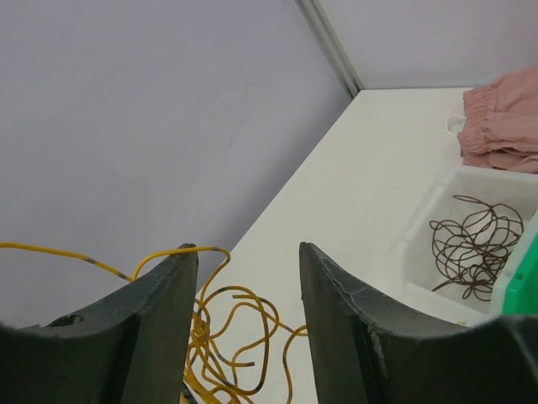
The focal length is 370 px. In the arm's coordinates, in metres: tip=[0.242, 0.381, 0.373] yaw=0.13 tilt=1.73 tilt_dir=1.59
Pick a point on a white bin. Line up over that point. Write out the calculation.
White bin: pixel (445, 193)
Going straight down, the gripper lands: below the image
Error right in the image ~ 0.102 m
Error up in the image ~ 0.259 m
Image right, in the arm's axes = (cos(yaw), sin(yaw)) = (cos(0.13), sin(0.13)) = (0.992, 0.130)
Image up, in the arm's axes = (-sin(yaw), cos(yaw)) = (-0.130, 0.992)
Move = error right * image right + error up * image up = 0.102 * (0.992, 0.130) + 0.259 * (-0.130, 0.992) = (0.068, 0.270) m
Target = tip + move = (0.242, 0.381) + (0.068, 0.270) = (0.310, 0.651) m
Distance to move = sqrt(0.068**2 + 0.270**2) = 0.278 m
Lined up before the move (within 0.02 m)? 0.278 >= 0.02, so no
